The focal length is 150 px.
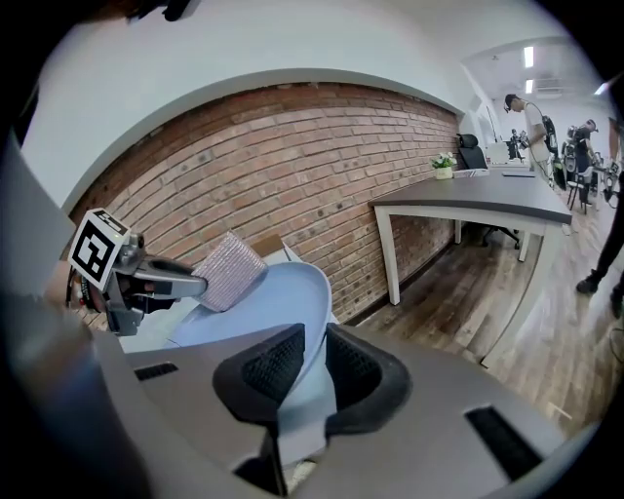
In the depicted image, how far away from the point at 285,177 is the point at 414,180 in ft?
3.14

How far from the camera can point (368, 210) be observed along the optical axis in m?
0.82

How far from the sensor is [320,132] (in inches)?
24.71

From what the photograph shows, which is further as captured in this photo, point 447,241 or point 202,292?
point 447,241

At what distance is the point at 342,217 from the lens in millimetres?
770

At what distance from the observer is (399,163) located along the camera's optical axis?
0.84 meters

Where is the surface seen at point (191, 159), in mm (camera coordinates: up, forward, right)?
(385, 461, -521)

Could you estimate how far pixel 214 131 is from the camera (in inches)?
18.29

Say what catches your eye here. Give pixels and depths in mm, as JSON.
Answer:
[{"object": "scrubber", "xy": [231, 270], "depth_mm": 222}]

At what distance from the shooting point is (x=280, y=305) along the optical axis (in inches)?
7.61

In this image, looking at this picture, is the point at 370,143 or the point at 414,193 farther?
the point at 370,143

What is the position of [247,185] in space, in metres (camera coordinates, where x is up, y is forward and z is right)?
(0.276, 0.574, -0.288)

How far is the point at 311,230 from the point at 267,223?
21.4 cm

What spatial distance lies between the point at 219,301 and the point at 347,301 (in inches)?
32.86

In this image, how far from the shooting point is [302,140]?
61.0 centimetres

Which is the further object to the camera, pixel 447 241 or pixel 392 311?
pixel 447 241

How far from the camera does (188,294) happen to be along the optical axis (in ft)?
0.57

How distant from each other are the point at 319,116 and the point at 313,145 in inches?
7.12
